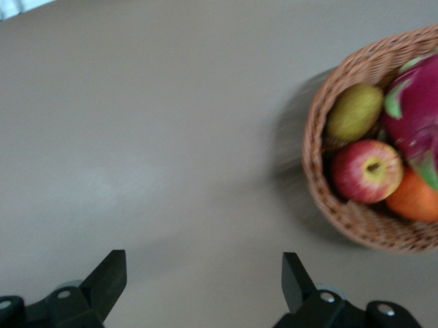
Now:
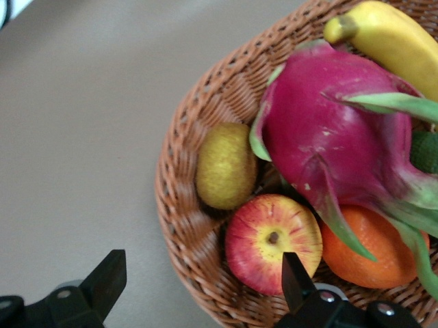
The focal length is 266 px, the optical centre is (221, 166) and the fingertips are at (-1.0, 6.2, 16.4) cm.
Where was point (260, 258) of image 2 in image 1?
[361, 176]
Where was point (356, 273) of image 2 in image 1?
[411, 206]
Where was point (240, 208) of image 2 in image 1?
[357, 143]
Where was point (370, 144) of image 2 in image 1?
out of view
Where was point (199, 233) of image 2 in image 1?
[320, 148]
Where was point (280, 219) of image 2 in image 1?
[384, 157]
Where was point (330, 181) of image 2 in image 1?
[434, 144]
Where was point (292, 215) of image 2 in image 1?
[392, 157]
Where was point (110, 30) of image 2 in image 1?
out of view
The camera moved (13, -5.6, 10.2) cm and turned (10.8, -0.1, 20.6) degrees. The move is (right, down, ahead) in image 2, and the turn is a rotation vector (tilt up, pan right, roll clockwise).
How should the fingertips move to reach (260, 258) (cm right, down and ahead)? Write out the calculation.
In image 1: (361, 176)
Lens distortion: small
Without the rotation = (361, 176) rotated by (-10.8, 0.1, -20.6) degrees = (366, 175)
Disparity in x = 366 - 260 = 106 px
Pixels from centre = 366 - 221 = 145 px
Depth = (focal length * move right - pixels from centre * move ahead) / disparity = (266 * 13 - 145 * 10.2) / 106 = (3458 - 1479) / 106 = 1979 / 106 = 18.7 cm
Right of the camera = (x - centre x) * depth / focal length = (260 - 221) * 18.7 / 266 = 2.7 cm
Down from the camera = (y - centre y) * depth / focal length = (258 - 166) * 18.7 / 266 = 6.5 cm
From the fingertips = (right, down, depth) - fingertips = (2.7, 6.5, 18.7) - (-1.0, 6.2, 16.4) = (3.7, 0.3, 2.3) cm
Between the fingers? no
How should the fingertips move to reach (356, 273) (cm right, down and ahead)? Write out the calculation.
In image 1: (411, 206)
Lens distortion: small
Without the rotation = (411, 206) rotated by (-10.8, 0.1, -20.6) degrees = (427, 185)
Disparity in y = 185 - 273 = -88 px
Pixels from centre = 185 - 166 = 19 px
Depth = (focal length * move down - pixels from centre * move ahead) / disparity = (266 * (-5.6) - 19 * 10.2) / (-88) = (-1489.6 - 193.8) / (-88) = -1683.4 / (-88) = 19.1 cm
Right of the camera ~ 9.9 cm
Down from the camera ~ 7.8 cm
From the fingertips = (right, down, depth) - fingertips = (9.9, 7.8, 19.1) - (-1.0, 6.2, 16.4) = (10.9, 1.6, 2.7) cm
Between the fingers? no
